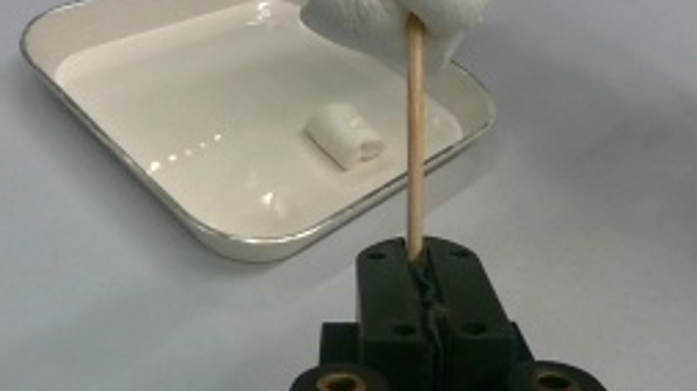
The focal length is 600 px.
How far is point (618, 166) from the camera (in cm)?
27.7
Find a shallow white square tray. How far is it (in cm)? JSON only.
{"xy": [183, 61], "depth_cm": 26.1}
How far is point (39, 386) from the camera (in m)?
0.164
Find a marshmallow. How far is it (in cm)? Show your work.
Location: (340, 130)
Opposite edges: (319, 110), (368, 158)
Size in the image = sqrt((368 - 319)**2 + (158 - 110)**2) = 69 px
Real size ~ 2.8 cm
Depth = focal length * real size / size in the image = 600 * 2.8 / 69 = 24.3 cm
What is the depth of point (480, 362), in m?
0.078
